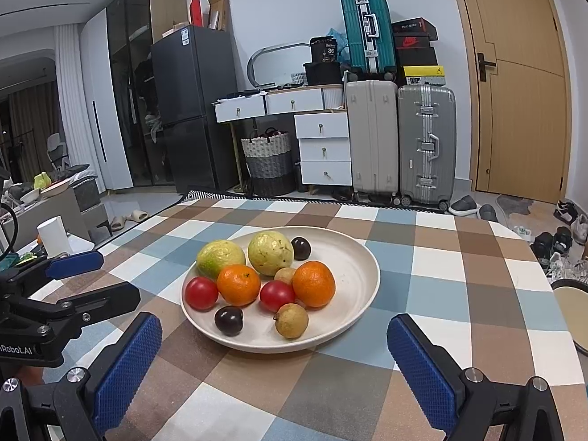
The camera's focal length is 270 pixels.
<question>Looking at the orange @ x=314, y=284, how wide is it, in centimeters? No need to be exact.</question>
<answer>About 4 centimeters</answer>
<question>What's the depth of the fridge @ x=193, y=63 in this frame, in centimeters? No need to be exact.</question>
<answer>About 172 centimeters</answer>
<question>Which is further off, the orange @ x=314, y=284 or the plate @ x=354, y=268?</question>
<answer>The plate</answer>
